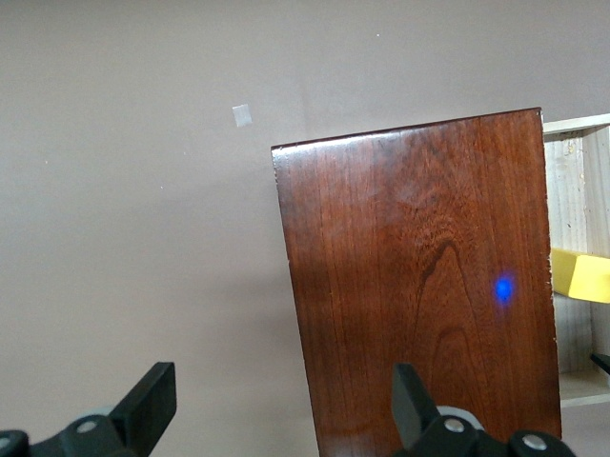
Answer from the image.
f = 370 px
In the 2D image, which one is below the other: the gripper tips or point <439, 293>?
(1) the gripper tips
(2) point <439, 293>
1

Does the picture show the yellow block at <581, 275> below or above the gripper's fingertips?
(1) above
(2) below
1

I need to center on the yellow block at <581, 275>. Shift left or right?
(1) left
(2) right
2

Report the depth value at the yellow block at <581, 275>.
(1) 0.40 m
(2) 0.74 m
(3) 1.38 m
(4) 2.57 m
1

